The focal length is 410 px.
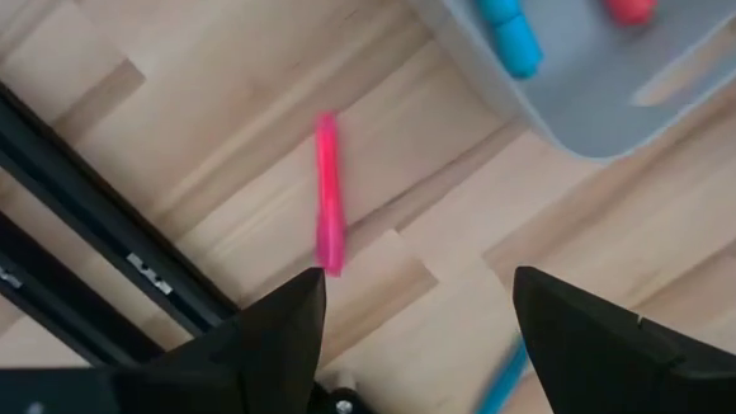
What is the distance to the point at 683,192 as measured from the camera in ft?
0.76

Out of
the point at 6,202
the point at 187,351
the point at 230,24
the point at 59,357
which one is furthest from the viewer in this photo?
the point at 59,357

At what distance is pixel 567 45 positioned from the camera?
0.20 metres

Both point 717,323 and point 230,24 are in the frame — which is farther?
point 717,323

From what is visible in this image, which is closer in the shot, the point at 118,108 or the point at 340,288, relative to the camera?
the point at 118,108

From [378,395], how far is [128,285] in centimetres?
16.9

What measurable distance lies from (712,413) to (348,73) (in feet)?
0.64

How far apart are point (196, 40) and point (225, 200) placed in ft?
0.27

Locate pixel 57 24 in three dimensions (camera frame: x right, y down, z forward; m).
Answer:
(-0.147, -0.086, 0.202)

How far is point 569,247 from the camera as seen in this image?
241mm

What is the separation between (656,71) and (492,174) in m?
0.10

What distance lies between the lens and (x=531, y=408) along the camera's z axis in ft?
0.91

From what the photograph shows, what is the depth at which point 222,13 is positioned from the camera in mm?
201

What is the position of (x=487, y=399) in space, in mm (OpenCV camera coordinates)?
(80, 128, 265)

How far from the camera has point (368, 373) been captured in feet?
0.87

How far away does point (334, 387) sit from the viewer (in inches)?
10.45

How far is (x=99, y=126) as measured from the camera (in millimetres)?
215

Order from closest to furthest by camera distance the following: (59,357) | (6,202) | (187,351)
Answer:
1. (187,351)
2. (6,202)
3. (59,357)

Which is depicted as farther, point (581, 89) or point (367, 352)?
point (367, 352)

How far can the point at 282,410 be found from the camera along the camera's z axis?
74 millimetres

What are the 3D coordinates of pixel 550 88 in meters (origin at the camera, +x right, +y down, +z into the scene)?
(0.095, -0.062, 0.210)

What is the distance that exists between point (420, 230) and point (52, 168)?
0.19 metres

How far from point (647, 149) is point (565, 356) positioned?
0.20 meters
